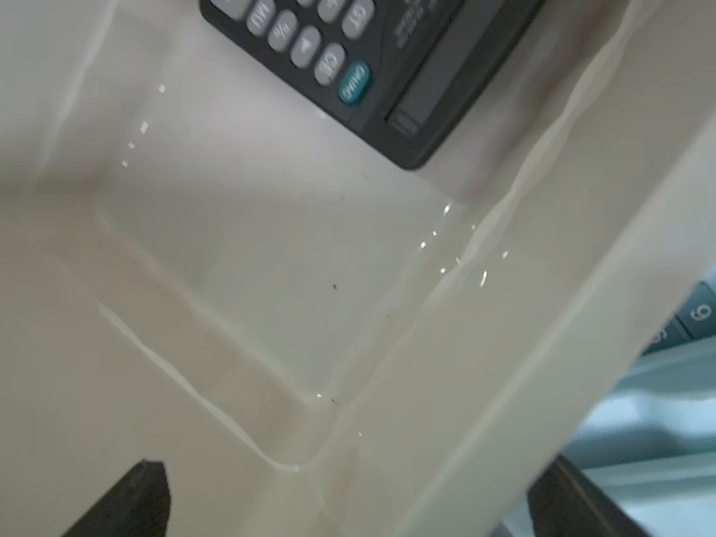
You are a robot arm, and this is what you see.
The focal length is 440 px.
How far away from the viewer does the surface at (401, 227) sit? About 21.1 cm from the camera.
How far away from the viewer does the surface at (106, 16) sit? About 18.2 cm from the camera.
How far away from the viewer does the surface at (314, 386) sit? About 23.1 cm from the camera.
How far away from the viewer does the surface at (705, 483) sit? About 16.1 cm from the camera.
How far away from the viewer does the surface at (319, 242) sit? About 22.0 cm from the camera.
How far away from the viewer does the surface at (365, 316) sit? About 22.0 cm from the camera.
